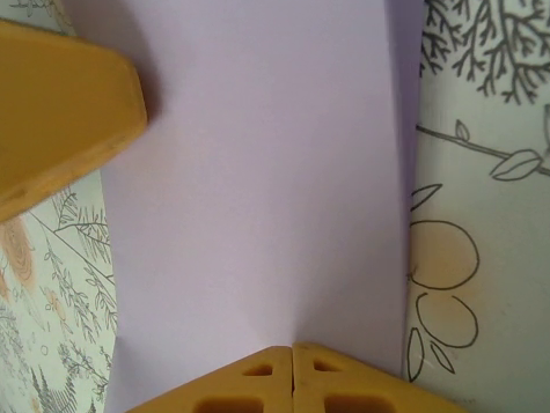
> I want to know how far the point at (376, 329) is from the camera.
0.077 m.
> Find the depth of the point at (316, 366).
0.082 m.
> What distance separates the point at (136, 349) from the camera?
0.146 m.
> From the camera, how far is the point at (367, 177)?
0.069 m.
